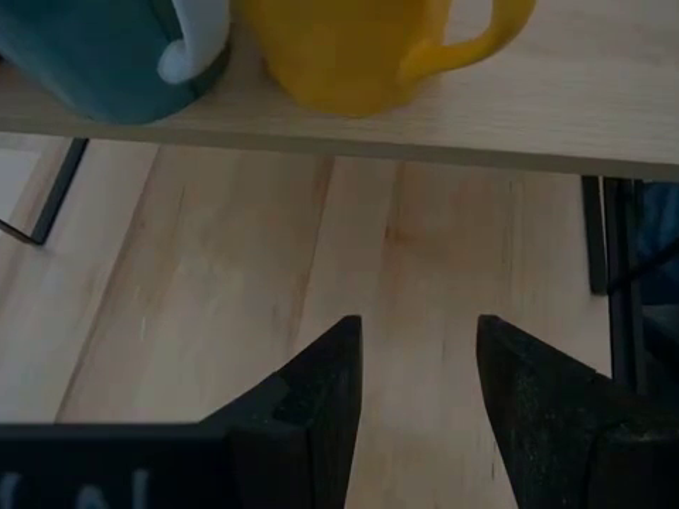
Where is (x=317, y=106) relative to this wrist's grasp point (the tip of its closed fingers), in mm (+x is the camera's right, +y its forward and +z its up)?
(-29, 64, 75)

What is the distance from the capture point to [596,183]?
1.006 feet

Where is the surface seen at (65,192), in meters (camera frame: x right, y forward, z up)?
(-0.198, 0.353, 0.045)

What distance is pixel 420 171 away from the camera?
0.33 meters

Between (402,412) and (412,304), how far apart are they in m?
0.07

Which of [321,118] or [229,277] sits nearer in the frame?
[321,118]

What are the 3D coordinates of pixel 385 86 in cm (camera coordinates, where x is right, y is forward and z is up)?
(1.6, 15.6, 5.7)

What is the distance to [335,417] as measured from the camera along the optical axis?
2.87 inches

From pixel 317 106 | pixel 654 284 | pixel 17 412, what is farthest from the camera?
pixel 654 284

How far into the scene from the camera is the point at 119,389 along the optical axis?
0.963ft

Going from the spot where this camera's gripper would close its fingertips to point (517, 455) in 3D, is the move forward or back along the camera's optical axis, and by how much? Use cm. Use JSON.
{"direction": "back", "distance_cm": 2.8}

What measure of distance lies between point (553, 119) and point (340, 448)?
14.4 cm

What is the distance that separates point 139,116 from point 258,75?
0.05 metres

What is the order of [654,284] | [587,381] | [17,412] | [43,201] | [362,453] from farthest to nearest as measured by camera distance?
1. [654,284]
2. [43,201]
3. [17,412]
4. [362,453]
5. [587,381]

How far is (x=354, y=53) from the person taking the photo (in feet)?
0.46

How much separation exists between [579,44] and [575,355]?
17.9 cm

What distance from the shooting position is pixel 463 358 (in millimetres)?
274

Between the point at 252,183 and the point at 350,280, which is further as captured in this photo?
the point at 252,183

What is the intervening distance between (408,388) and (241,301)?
12.0 cm

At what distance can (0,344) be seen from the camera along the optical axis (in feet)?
1.03

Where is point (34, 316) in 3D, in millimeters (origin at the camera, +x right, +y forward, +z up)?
(-200, 319, -41)

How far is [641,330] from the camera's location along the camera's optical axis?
0.870 feet

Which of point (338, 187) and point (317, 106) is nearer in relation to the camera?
point (317, 106)

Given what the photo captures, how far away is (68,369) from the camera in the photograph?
30.3 cm

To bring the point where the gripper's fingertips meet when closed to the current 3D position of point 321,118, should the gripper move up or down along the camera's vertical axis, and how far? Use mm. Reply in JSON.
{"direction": "up", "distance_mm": 72}

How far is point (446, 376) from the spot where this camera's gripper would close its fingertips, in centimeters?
17.8

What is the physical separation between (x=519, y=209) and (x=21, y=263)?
345mm
